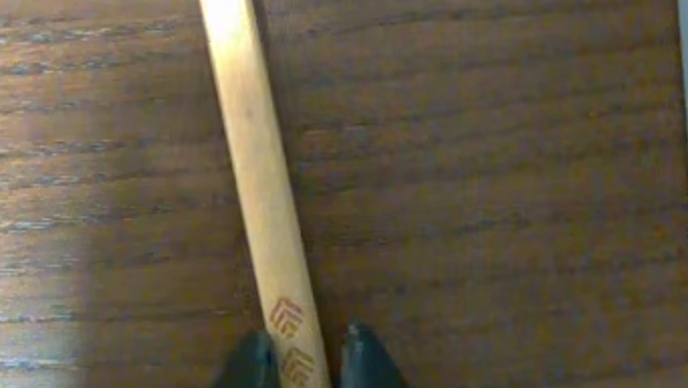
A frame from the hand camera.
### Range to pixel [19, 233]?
Close to 9.6 cm.

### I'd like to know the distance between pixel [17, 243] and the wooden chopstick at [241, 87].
Just about 4.1 cm.

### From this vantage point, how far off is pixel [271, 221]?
Its depth is about 9.8 cm.

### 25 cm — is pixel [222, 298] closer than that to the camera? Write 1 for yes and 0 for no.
1

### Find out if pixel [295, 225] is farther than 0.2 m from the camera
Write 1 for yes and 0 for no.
0

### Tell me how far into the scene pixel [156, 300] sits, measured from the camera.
Roughly 9.9 cm.

